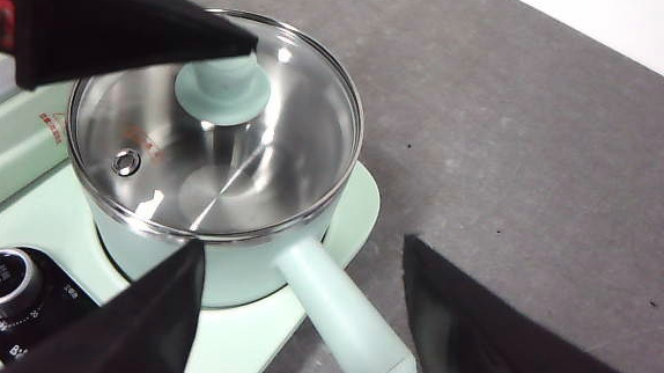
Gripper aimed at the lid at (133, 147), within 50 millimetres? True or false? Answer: false
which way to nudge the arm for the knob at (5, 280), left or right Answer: left
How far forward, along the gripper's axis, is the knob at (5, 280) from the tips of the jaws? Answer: 127 millimetres
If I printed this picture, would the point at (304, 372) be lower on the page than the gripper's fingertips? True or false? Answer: true
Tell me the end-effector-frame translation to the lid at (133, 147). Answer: 98 millimetres left, then 47 millimetres down, then 173 millimetres forward
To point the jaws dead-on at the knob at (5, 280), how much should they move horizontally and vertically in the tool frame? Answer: 159 millimetres left, then 104 millimetres down
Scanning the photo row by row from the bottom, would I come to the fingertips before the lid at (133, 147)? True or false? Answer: true
